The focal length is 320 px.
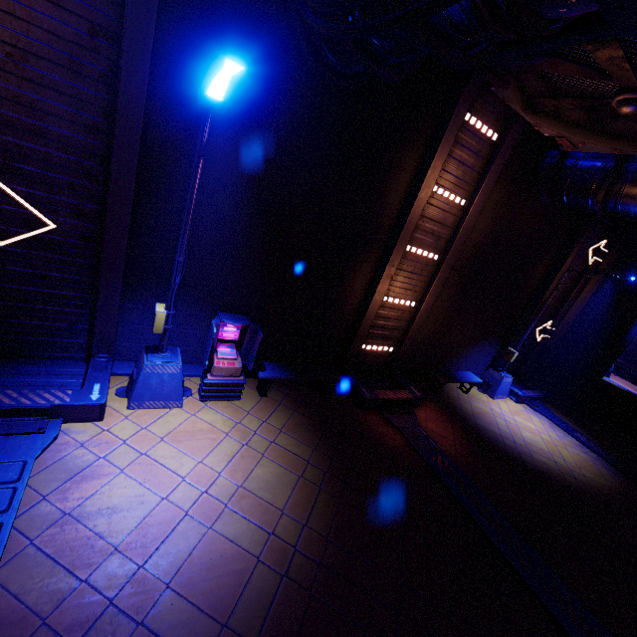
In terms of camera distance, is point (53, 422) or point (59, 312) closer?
point (53, 422)

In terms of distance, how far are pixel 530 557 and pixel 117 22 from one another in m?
12.0

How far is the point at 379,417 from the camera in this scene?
9242mm

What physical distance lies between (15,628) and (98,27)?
7809mm

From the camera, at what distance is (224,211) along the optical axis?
691 cm

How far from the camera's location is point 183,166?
6.22 meters

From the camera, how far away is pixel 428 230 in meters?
9.30

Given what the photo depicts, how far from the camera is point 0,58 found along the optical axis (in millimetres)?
4539

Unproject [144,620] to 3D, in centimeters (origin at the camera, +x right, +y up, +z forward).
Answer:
(-207, -359, 379)

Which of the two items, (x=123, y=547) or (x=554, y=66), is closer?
(x=123, y=547)

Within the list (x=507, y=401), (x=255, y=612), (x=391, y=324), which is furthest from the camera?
(x=507, y=401)

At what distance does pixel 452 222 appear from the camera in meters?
9.54

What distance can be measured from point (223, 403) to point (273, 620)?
423cm

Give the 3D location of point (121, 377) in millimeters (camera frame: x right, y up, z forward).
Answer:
(-4436, -1336, 7188)

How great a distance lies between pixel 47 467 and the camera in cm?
495

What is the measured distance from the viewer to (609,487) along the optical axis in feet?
33.2

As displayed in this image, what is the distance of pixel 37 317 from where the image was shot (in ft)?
20.4

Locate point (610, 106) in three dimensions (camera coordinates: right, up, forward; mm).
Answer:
(5783, 4206, 6305)

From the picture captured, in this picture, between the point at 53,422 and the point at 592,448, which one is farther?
the point at 592,448

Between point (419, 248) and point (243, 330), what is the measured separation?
5.66 meters

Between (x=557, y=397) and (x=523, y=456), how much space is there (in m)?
8.52

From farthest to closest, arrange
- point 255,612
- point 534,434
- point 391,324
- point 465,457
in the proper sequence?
1. point 534,434
2. point 391,324
3. point 465,457
4. point 255,612

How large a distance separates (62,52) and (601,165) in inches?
482
